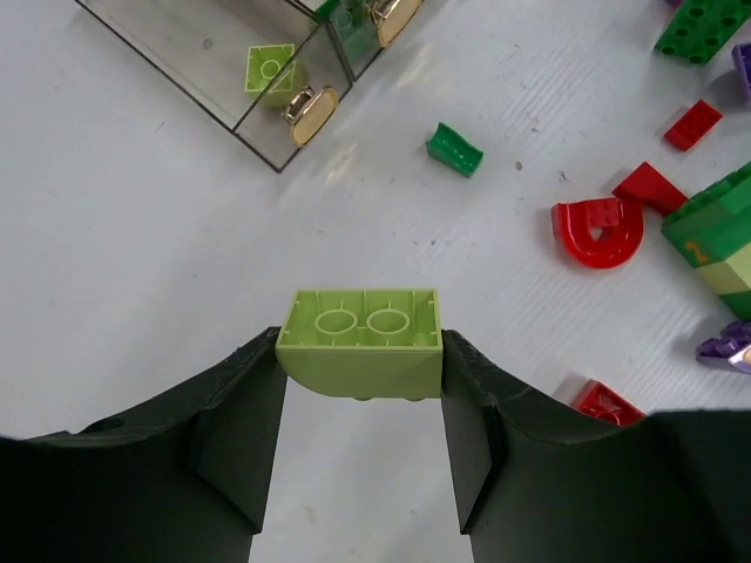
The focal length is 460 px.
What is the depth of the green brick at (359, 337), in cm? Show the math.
Real span ≈ 3.5 cm
Opposite edges: (359, 290), (359, 398)
Apparent span = 398 - 290 = 108 px
Depth = focal length · real span / apparent span = 460 · 3.5 / 108 = 14.9 cm
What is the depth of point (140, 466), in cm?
5.9
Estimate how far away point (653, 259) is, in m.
0.264
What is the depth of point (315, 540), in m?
0.281
